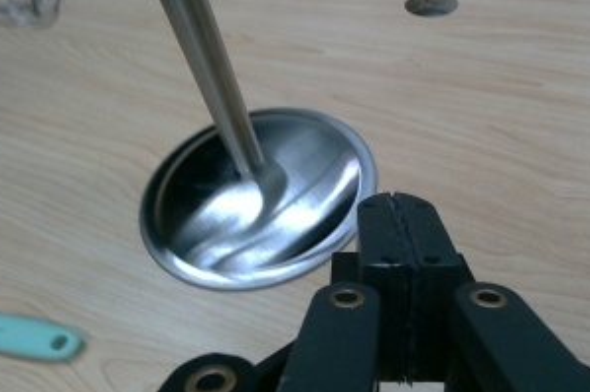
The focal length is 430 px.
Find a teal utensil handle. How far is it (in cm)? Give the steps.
Position in the image: (10, 333)
Edges: (6, 354), (12, 315)
Size in the image = sqrt((12 - 6)**2 + (354 - 315)**2) = 39 px
Real size ~ 1.9 cm
Depth = focal length * real size / size in the image = 430 * 1.9 / 39 = 20.9 cm
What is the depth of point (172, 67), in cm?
36.9
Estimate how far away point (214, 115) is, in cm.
22.7
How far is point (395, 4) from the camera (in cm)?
40.5
